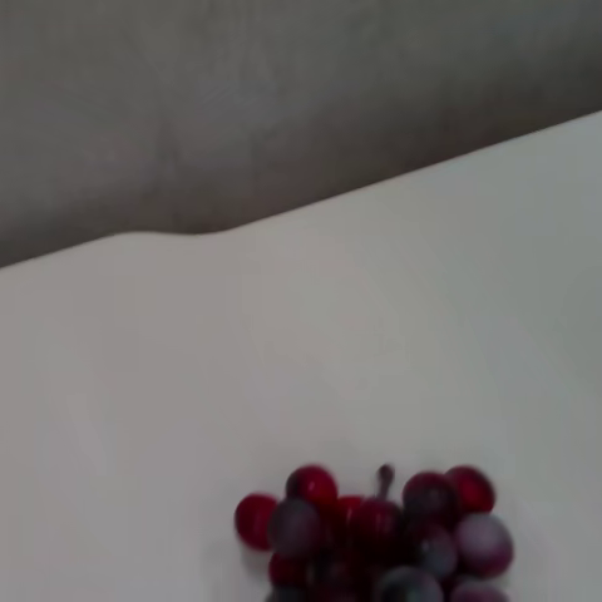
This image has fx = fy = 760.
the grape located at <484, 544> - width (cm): 1.6
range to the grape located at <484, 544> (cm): 22.9
